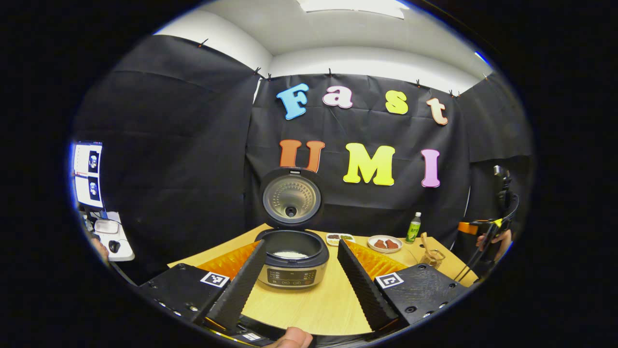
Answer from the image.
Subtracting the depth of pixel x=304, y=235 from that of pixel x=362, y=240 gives 273mm.
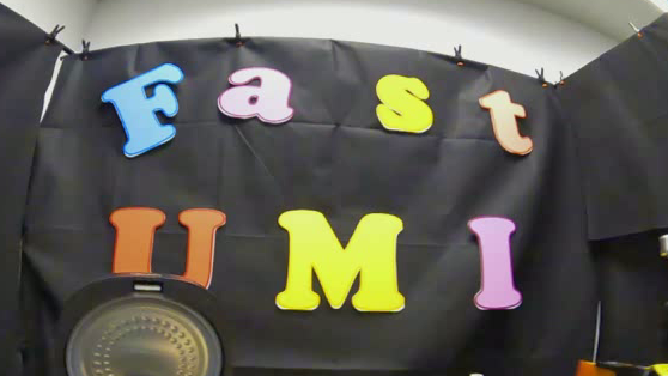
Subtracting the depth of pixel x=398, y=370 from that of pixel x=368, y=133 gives 261mm.
